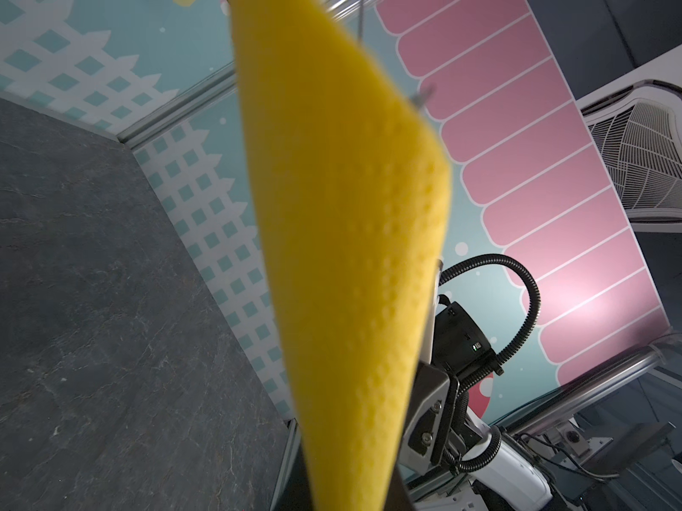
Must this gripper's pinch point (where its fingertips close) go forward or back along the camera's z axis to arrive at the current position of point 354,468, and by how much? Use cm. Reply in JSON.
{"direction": "back", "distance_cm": 3.4}

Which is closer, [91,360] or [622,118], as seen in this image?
[91,360]

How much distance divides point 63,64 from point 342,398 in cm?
64.5

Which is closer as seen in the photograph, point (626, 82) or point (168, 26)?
point (168, 26)

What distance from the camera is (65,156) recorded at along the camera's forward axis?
1.461ft

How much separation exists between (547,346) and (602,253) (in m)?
0.248

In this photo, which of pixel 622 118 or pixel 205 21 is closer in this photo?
pixel 205 21

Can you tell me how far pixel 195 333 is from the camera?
0.533 m

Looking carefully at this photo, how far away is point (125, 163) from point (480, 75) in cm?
79.0

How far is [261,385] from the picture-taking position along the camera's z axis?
661 millimetres

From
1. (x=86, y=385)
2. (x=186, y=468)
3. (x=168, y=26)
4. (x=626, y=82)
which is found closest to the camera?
(x=86, y=385)

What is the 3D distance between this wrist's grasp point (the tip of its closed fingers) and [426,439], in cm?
13.8

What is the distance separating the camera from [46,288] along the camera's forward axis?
33.1 centimetres

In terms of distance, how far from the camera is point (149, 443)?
359mm

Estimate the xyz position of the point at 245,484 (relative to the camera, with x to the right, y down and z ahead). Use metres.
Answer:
(-0.153, 0.343, 0.470)

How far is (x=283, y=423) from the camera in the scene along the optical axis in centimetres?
66.9

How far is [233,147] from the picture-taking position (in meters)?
0.666

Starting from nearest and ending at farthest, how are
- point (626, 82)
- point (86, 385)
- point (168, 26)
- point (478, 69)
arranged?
point (86, 385) → point (168, 26) → point (478, 69) → point (626, 82)

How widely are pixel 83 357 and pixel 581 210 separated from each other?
3.106 feet

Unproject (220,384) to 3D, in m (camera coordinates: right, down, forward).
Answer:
(-0.219, 0.220, 0.530)

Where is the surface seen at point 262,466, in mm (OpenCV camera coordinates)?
(-142, 357, 529)

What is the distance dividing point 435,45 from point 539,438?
0.916m

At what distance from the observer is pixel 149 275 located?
1.631ft

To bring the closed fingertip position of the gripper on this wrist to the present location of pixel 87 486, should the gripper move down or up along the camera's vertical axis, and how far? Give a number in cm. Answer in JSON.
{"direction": "down", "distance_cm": 15.9}

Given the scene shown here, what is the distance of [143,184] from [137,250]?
0.183m

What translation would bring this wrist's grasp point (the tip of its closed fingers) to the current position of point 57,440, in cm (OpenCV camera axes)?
(-26.8, 11.6, 18.3)

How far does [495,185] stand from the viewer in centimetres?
66.4
